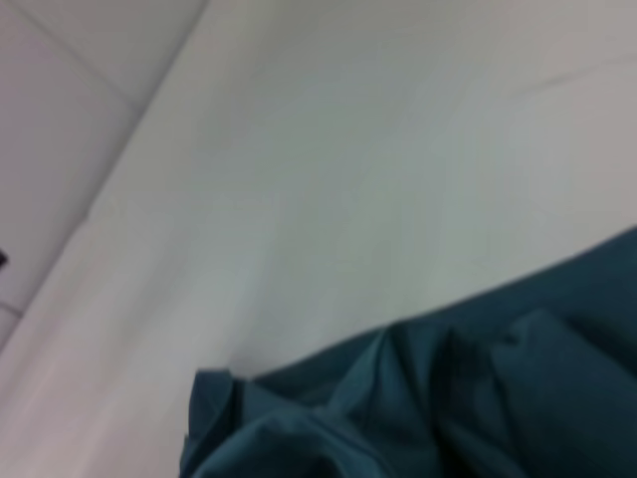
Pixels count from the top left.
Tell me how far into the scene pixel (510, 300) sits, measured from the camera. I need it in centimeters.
about 32.9 cm
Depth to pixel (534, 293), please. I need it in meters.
about 0.321 m
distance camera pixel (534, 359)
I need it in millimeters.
about 279 mm
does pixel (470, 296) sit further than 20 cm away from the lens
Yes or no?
yes
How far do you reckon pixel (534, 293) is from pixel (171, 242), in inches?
about 17.2 in
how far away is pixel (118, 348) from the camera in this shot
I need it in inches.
about 23.6 in
